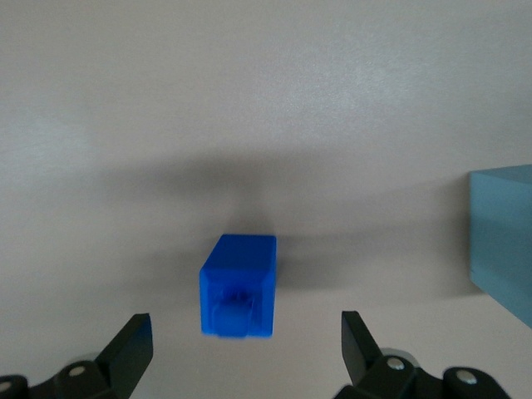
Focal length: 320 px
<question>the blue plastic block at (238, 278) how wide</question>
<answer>1.8 inches.</answer>
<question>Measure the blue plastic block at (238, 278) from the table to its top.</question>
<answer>3.1 inches.</answer>
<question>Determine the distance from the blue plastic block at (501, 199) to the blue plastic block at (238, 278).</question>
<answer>6.8 inches.</answer>
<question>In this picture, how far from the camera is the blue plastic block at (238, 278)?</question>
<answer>7.6 inches.</answer>
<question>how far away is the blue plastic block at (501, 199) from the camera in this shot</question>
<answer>7.9 inches.</answer>
